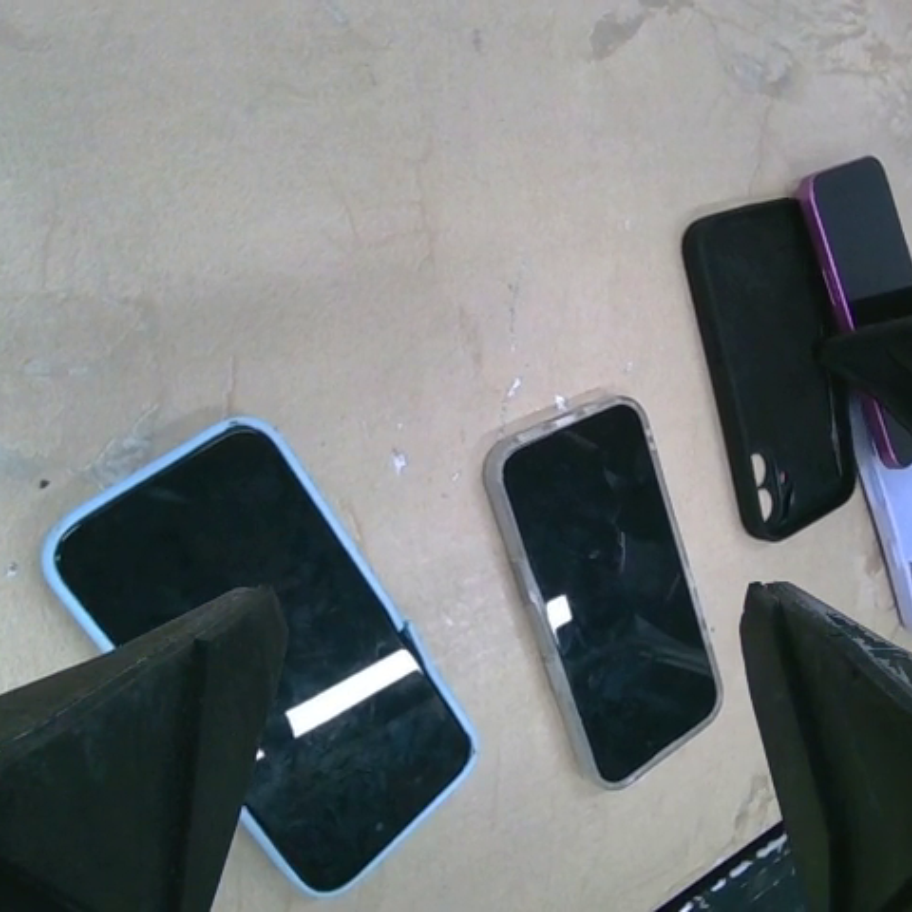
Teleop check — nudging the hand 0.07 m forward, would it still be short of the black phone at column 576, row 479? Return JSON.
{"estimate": true}
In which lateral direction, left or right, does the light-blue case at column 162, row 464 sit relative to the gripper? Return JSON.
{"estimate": "left"}
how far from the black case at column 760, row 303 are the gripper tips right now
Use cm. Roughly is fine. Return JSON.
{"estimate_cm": 26}
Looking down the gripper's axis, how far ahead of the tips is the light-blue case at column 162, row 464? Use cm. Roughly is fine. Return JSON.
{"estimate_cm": 8}
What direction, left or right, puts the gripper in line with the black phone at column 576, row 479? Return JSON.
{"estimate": "right"}
